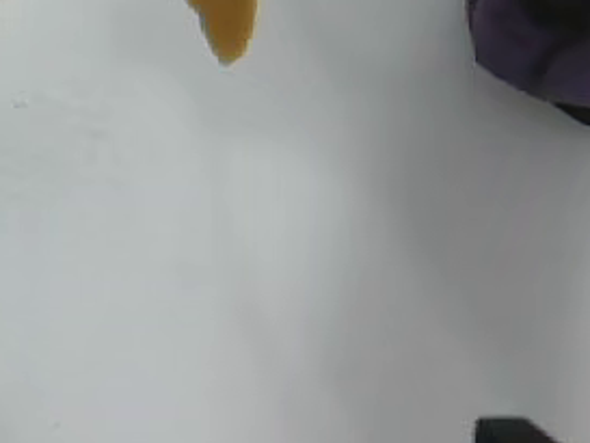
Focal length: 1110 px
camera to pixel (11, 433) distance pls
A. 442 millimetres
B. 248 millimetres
A
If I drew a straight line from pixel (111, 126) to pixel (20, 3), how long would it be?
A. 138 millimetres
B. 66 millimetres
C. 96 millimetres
B
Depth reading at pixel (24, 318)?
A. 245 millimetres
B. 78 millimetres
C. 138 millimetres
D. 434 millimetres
D
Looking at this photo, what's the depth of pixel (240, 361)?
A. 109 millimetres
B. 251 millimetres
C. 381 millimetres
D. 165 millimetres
C
